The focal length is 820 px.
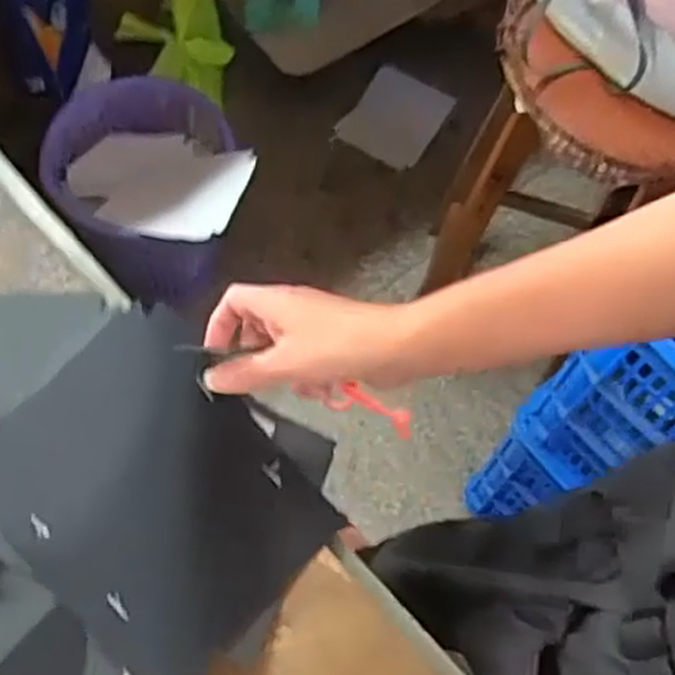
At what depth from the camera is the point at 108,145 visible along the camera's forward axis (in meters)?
1.369

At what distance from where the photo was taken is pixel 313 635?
0.458 meters

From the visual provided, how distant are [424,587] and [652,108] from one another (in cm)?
58.1

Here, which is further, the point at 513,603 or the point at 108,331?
the point at 108,331

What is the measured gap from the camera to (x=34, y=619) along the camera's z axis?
418 mm

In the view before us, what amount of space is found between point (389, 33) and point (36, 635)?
141.4cm

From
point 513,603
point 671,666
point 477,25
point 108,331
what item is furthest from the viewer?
point 477,25

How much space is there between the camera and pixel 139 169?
1.327 m

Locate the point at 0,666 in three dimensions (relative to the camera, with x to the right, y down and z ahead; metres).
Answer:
(-0.181, 0.177, 0.405)

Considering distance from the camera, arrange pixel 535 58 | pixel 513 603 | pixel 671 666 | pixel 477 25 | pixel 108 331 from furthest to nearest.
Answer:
1. pixel 477 25
2. pixel 535 58
3. pixel 108 331
4. pixel 513 603
5. pixel 671 666

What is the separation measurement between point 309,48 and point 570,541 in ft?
4.162

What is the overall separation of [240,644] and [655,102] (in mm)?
712

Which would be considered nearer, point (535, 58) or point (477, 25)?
point (535, 58)

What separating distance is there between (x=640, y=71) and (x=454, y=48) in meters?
0.936

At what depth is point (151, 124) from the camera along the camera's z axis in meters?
1.383

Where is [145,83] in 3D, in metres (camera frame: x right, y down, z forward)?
(-0.299, -0.379, 1.301)

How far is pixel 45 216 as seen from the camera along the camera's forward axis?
0.605 meters

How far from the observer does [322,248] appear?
1577 millimetres

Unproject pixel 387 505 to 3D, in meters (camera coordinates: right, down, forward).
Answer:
(0.080, 0.280, 1.339)

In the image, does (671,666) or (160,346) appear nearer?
(671,666)

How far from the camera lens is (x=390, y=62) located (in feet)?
5.808

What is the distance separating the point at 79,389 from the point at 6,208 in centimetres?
17.3

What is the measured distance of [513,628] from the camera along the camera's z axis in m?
0.462
